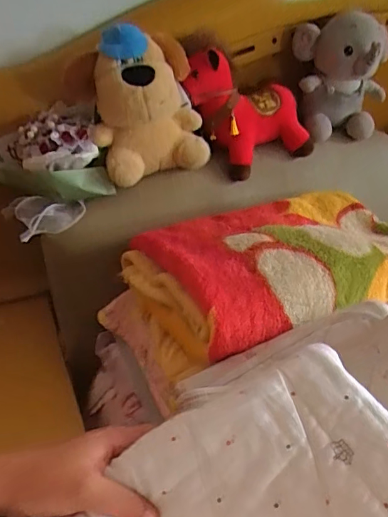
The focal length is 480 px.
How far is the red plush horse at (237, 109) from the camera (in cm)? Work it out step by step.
Opposite edges: (186, 38), (249, 176)
Actual span ~ 25.6 cm
Span in pixels = sqrt((249 - 186)**2 + (176 - 38)**2) = 152 px
Depth = focal length * actual span / span in pixels = 480 * 25.6 / 152 = 80.8 cm
